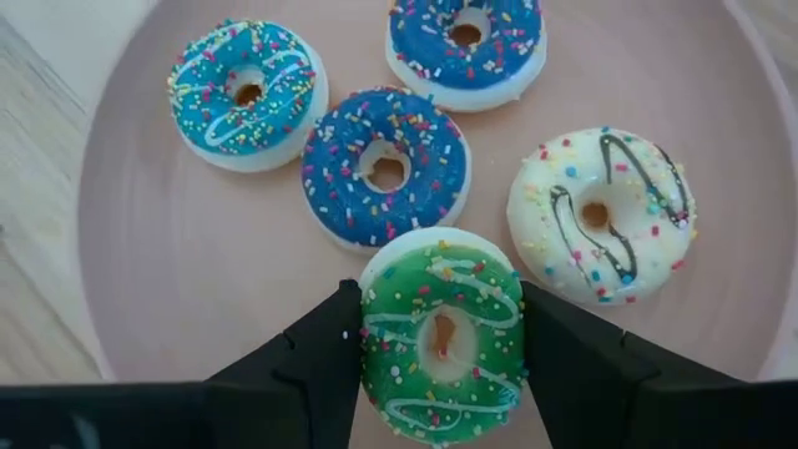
the blue-iced donut at (247,80), width
No need to be exact.
Answer: about 4cm
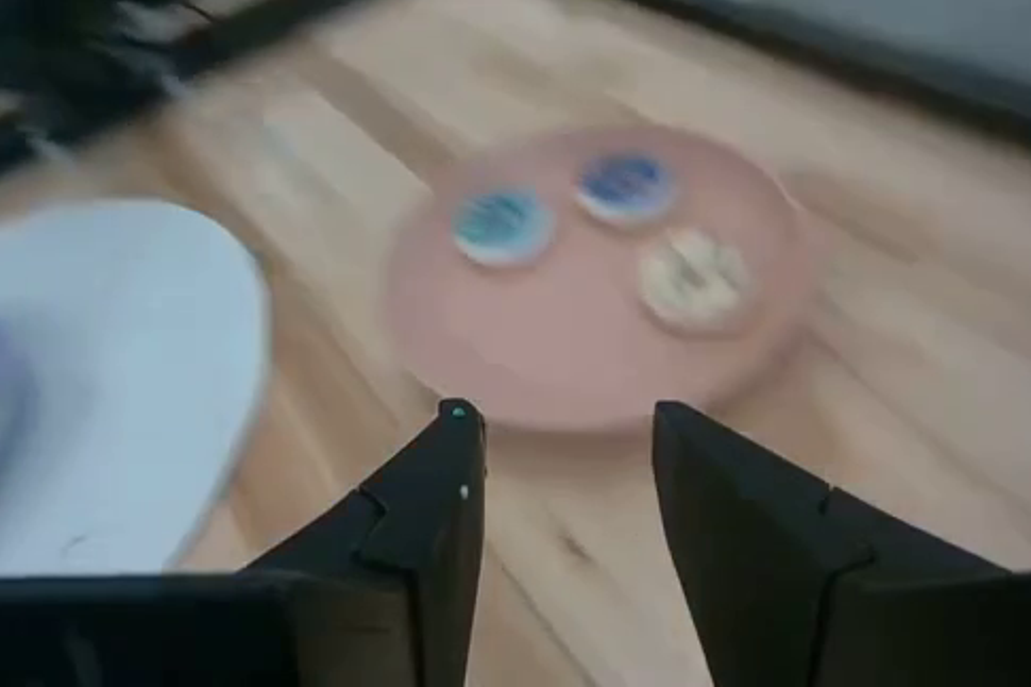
the small blue donut at (626,188), width
No need to be exact.
Answer: about 5cm
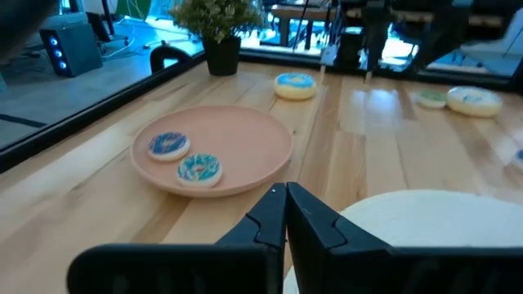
the small white donut at (295,85), width
No need to be exact.
Answer: about 8cm
